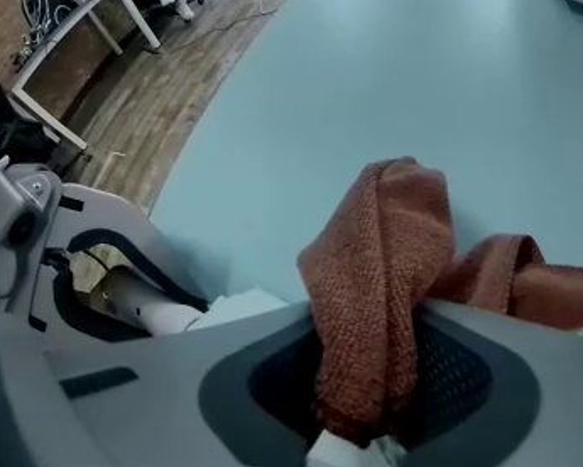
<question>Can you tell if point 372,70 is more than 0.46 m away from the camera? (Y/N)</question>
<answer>N</answer>
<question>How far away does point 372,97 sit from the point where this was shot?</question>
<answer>roughly 0.196 m</answer>
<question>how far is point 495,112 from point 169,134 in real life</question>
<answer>roughly 1.839 m</answer>
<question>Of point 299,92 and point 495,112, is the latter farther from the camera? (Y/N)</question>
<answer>N</answer>
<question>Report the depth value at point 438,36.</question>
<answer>roughly 0.189 m</answer>
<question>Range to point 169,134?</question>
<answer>roughly 1.616 m</answer>
